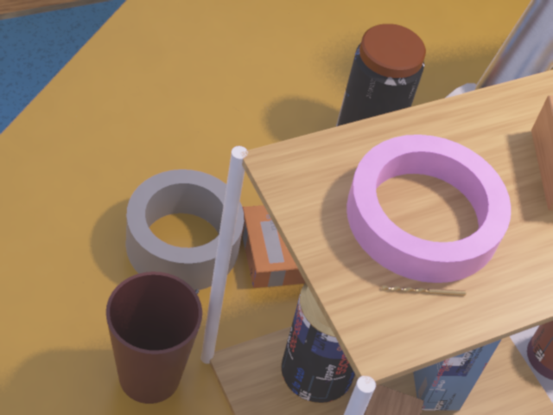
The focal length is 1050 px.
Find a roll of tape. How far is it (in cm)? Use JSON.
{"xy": [409, 247], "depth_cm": 65.9}
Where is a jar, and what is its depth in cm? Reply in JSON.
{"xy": [383, 73], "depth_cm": 99.9}
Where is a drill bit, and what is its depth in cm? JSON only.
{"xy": [428, 290], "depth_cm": 66.7}
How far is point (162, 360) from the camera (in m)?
0.834
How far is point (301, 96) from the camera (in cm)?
116.2
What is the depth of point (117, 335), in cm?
82.5
